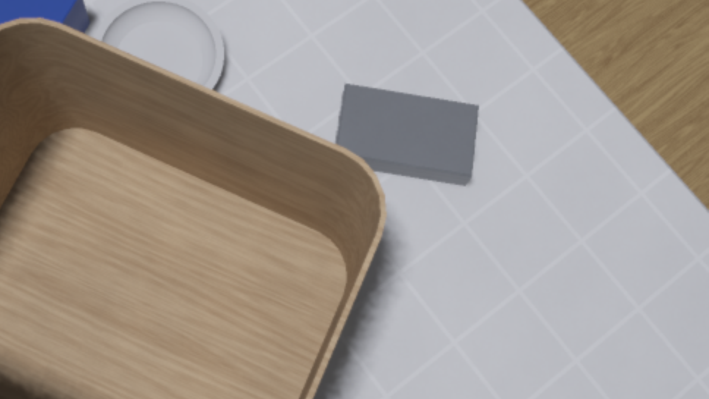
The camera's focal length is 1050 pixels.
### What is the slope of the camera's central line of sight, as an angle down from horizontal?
73 degrees

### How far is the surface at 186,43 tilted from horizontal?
1 degree

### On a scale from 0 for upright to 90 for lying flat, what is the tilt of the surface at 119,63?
0 degrees

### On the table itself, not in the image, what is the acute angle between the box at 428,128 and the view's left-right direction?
8 degrees

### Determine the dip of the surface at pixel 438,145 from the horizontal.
0 degrees

